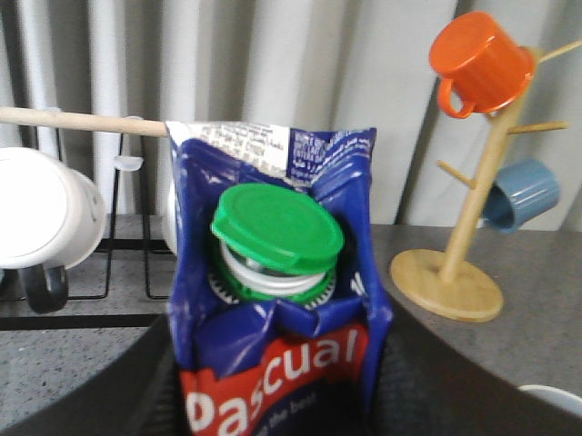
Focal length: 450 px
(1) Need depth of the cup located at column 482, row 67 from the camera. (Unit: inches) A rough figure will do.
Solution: 15 in
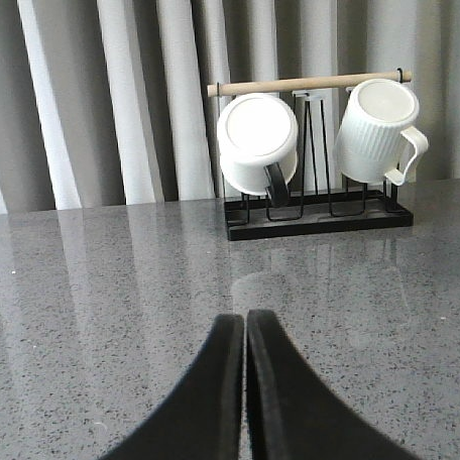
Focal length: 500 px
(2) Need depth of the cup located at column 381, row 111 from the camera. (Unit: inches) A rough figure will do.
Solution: 21 in
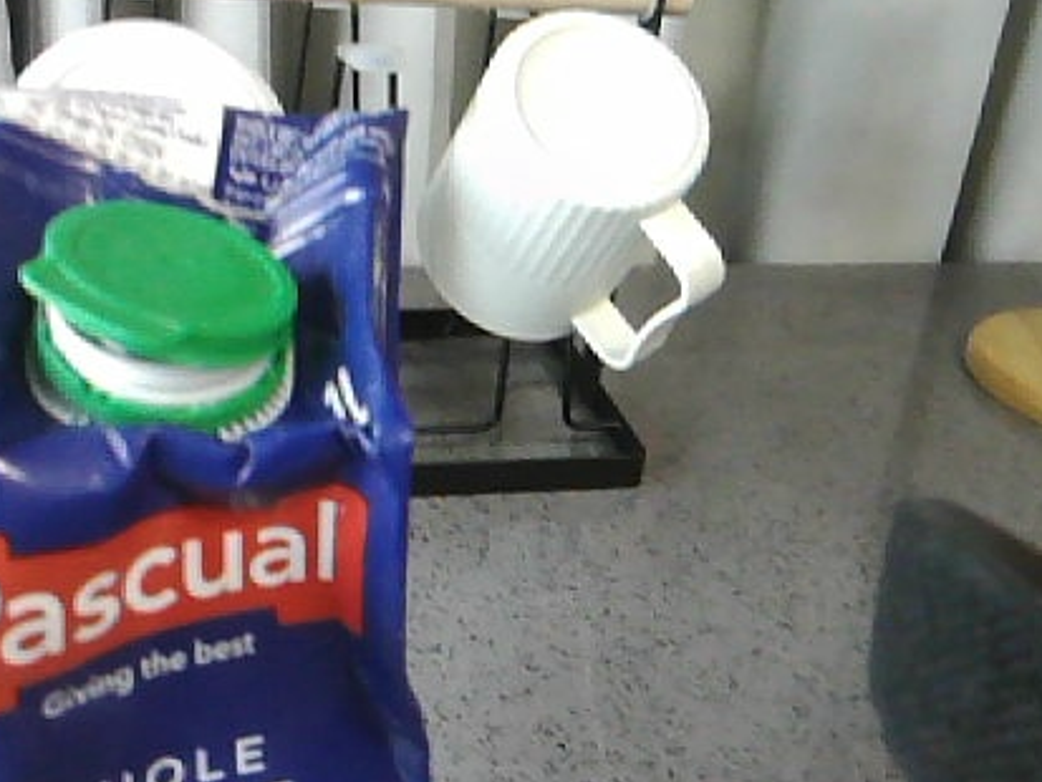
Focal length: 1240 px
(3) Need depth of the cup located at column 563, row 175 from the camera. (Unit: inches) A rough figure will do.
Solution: 15 in
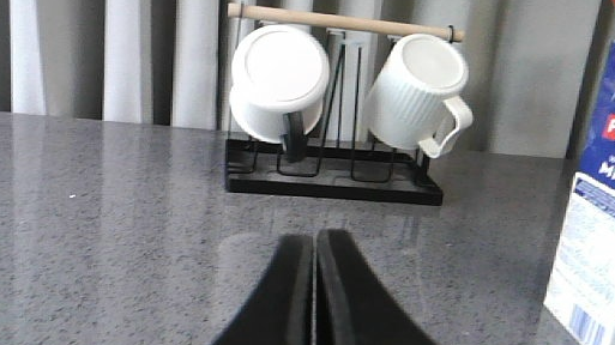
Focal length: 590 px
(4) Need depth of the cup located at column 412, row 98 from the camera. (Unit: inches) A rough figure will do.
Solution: 22 in
